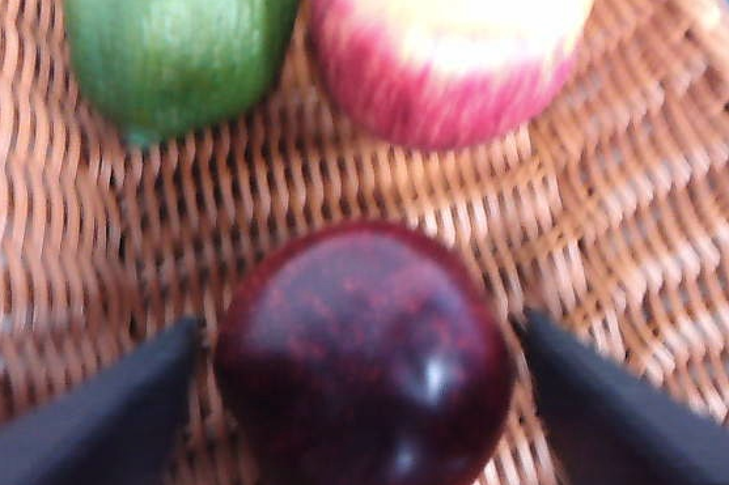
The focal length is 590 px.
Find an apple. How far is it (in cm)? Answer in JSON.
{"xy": [458, 3], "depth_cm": 12.8}
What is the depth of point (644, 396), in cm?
8.6
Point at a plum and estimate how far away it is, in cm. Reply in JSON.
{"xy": [365, 360], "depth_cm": 10.3}
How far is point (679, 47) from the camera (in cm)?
15.1
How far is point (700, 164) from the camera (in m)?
0.148
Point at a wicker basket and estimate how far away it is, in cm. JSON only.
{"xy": [668, 212], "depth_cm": 15.6}
